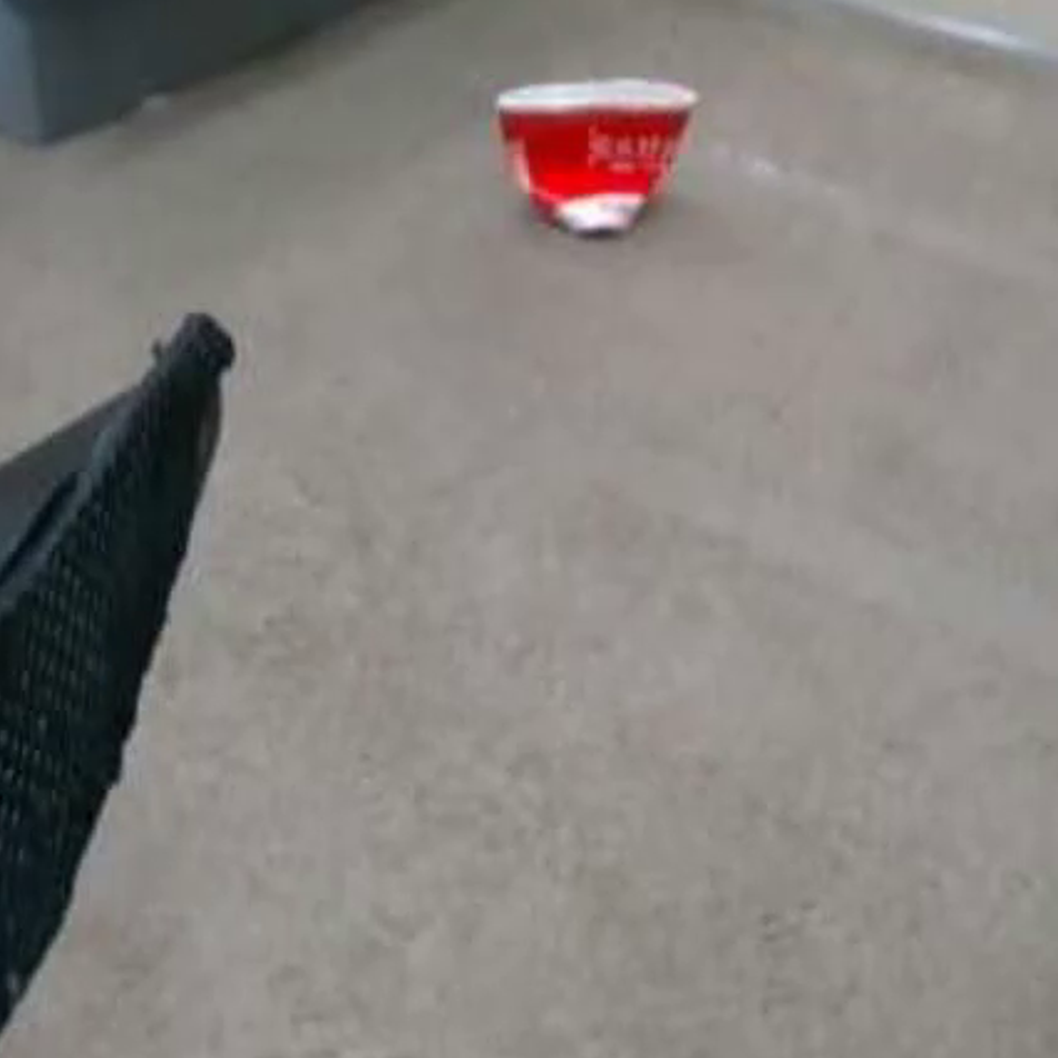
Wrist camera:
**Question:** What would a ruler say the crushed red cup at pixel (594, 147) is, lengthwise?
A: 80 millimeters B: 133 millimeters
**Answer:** B: 133 millimeters

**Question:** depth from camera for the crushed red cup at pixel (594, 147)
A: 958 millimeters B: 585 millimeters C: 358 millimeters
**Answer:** A: 958 millimeters

